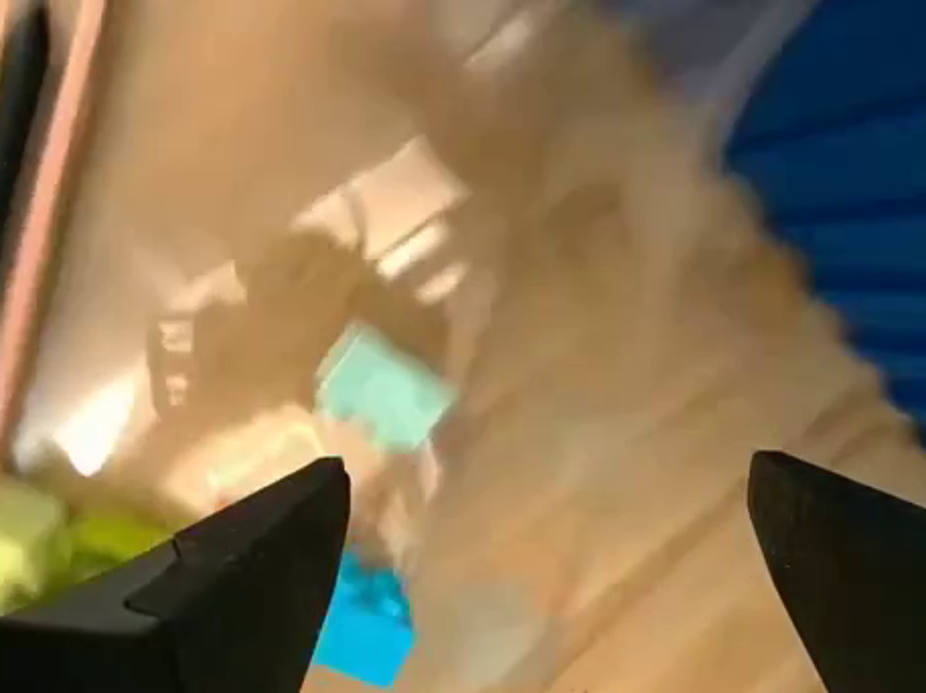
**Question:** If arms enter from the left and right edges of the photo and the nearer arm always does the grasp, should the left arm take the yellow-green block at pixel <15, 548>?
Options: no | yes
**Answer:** yes

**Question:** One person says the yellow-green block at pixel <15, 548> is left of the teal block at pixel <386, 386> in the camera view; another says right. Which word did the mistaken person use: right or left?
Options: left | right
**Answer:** right

